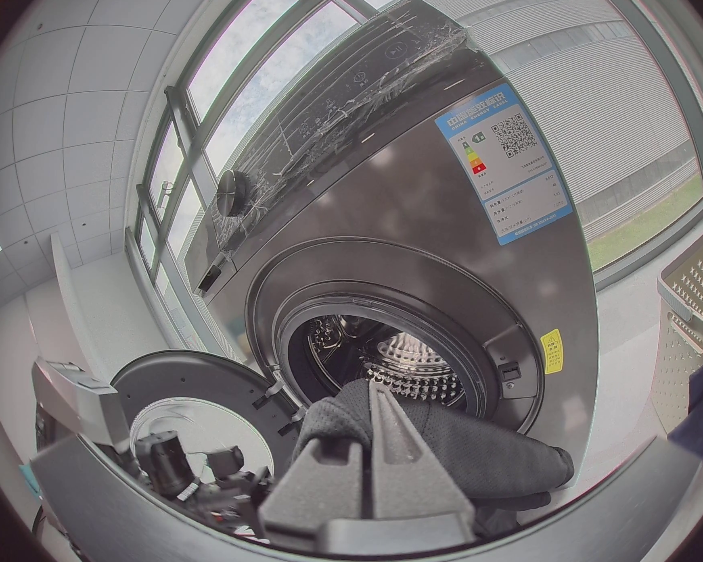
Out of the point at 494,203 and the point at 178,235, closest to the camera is the point at 494,203.
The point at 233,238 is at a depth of 262mm.
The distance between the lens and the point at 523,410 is 181mm.
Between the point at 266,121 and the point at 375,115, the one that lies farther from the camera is the point at 266,121.
